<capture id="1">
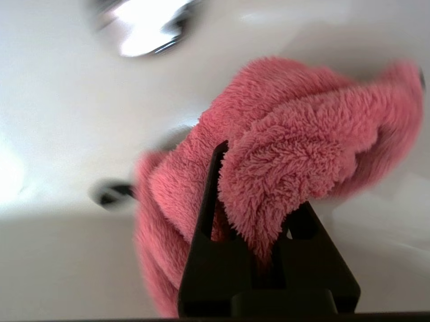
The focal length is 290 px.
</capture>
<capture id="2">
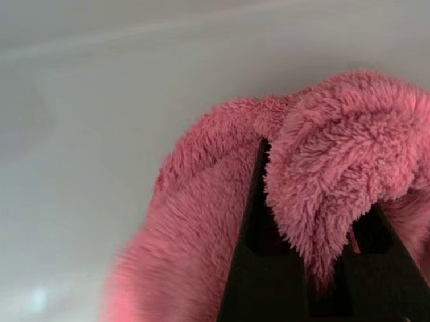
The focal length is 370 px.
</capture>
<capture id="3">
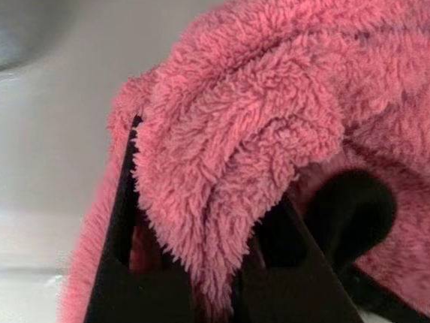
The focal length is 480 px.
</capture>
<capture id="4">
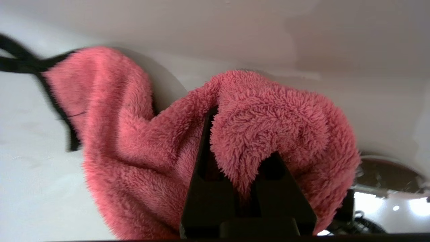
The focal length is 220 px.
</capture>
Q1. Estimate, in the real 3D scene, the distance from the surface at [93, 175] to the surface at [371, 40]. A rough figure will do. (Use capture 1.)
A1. ~22 cm

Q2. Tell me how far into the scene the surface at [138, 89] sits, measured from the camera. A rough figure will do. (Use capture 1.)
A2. ~22 cm

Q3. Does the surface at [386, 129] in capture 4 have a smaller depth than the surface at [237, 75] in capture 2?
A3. yep

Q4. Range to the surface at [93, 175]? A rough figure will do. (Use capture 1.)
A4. ~24 cm

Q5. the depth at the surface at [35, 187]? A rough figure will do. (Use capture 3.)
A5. ~15 cm

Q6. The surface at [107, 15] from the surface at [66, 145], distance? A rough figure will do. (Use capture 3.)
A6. ~5 cm

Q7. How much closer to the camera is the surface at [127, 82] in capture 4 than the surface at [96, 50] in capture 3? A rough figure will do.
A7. 3 cm

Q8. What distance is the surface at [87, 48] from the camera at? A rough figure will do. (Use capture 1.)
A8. ~22 cm

